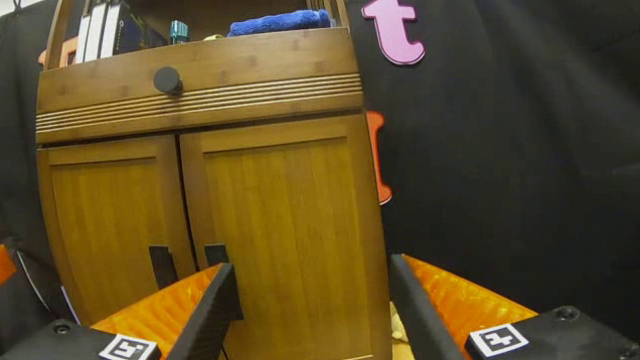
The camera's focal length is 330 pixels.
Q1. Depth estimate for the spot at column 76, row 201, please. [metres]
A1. About 0.429 m.

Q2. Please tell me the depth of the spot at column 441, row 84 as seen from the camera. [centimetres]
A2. About 100.6 cm.

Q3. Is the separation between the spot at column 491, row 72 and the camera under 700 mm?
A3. No.

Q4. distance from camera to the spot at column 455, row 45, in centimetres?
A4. About 102.0 cm.

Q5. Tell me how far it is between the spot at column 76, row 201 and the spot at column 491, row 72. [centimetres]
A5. About 126.0 cm.

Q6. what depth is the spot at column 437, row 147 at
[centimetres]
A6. About 100.4 cm.

